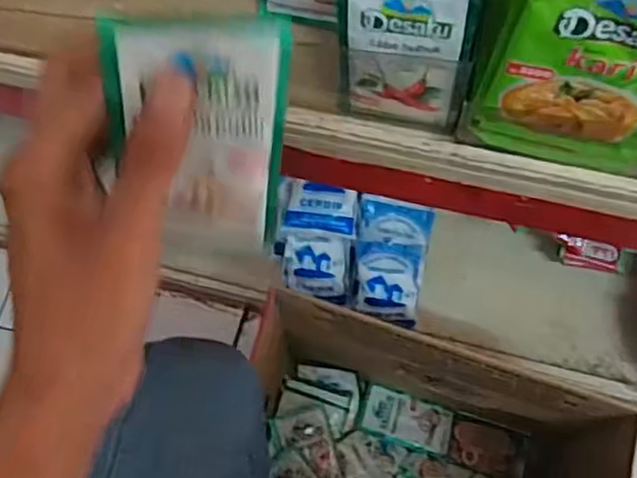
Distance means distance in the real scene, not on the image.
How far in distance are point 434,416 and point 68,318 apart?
1.994ft

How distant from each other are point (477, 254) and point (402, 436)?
22.5 cm

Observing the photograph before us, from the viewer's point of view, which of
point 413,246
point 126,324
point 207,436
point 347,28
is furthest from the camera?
point 413,246

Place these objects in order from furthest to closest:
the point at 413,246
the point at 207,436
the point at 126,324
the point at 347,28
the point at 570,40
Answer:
1. the point at 413,246
2. the point at 207,436
3. the point at 347,28
4. the point at 570,40
5. the point at 126,324

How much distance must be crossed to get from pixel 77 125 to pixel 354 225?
20.30 inches

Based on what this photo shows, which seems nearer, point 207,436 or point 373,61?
point 373,61

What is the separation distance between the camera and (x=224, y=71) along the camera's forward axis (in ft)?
0.80

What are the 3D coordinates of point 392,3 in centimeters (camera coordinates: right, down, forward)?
(3.4, -10.7, 31.0)

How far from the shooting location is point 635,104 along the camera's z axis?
1.035 ft

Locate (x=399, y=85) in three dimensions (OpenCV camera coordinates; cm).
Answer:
(4.2, -7.9, 35.0)

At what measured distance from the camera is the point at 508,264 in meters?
0.78

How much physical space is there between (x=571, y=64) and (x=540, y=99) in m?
0.03

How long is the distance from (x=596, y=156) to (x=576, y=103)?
0.05 m

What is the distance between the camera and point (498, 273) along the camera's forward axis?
2.568 feet

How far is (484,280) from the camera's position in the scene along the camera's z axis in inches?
30.99

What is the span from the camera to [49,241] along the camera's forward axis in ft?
0.81

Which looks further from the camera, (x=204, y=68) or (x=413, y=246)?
(x=413, y=246)

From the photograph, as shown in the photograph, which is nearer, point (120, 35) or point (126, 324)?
point (120, 35)

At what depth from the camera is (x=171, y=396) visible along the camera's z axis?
0.44 metres

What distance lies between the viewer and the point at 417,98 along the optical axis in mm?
357

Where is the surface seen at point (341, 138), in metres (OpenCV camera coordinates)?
(0.013, -0.057, 0.387)

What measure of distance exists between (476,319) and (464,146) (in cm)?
44.6

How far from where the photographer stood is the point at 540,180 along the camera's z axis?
1.232ft
